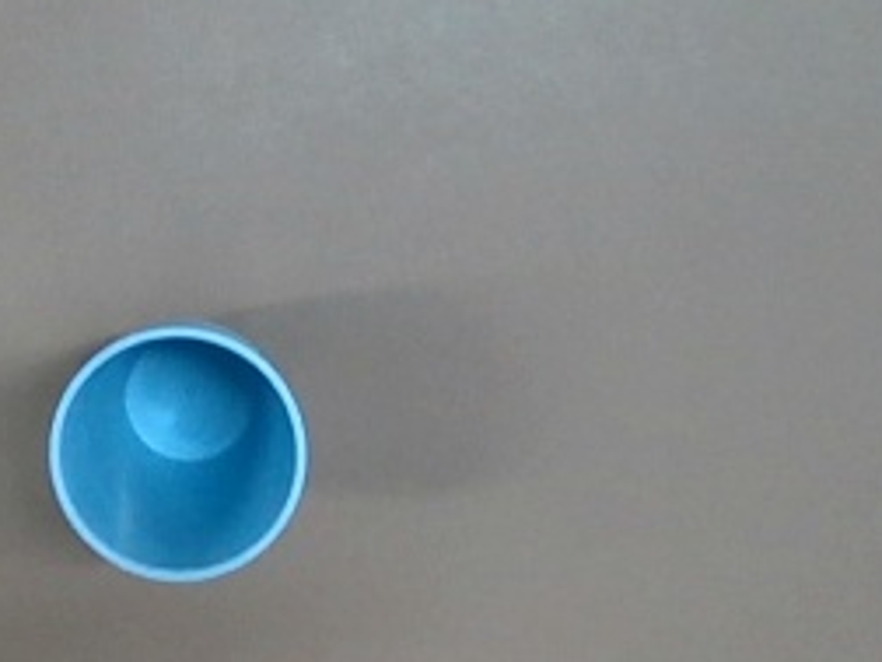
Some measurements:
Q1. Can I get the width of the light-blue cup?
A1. approximately 3 in

